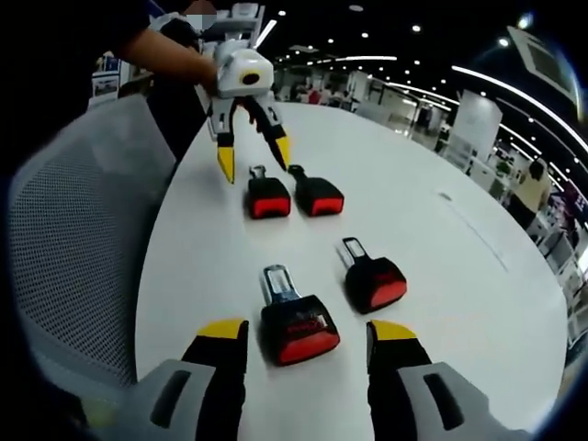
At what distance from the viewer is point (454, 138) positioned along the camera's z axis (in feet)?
6.63

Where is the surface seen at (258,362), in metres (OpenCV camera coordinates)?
(-0.033, 0.106, 0.123)

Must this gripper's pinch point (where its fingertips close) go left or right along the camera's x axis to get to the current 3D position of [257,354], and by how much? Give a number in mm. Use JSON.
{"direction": "left", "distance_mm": 38}

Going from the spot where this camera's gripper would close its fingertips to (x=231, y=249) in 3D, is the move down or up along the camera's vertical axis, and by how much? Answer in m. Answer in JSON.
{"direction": "up", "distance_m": 0.037}

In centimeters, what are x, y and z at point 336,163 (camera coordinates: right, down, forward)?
(8.3, -14.9, 43.0)

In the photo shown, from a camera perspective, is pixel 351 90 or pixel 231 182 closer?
pixel 231 182

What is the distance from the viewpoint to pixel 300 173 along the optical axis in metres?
0.34

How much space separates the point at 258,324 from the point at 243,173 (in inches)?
10.71

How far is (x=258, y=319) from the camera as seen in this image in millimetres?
152

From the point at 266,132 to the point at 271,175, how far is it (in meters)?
0.10

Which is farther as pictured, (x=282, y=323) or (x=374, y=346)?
(x=282, y=323)

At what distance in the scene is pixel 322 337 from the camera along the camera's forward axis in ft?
0.39

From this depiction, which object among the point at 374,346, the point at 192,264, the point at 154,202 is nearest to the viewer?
the point at 374,346

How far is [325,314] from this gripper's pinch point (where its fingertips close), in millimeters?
14

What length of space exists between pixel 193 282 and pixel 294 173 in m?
0.25

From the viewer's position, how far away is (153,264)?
0.17m

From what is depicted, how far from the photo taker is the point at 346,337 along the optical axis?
0.15 m

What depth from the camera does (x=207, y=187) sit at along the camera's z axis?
28.9cm

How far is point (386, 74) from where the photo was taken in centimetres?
406.6

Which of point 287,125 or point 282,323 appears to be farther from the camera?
point 287,125

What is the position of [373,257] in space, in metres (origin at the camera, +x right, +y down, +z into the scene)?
(0.089, 0.037, 0.224)

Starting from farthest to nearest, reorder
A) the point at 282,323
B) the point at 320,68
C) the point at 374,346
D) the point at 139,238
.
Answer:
the point at 320,68, the point at 139,238, the point at 282,323, the point at 374,346

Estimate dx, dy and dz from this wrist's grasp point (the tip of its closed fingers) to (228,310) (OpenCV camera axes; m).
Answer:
(-0.068, 0.011, 0.028)

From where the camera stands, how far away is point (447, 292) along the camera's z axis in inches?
7.54

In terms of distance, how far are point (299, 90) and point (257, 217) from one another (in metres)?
6.00

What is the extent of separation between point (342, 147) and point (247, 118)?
45.0 cm

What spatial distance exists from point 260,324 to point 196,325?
58mm
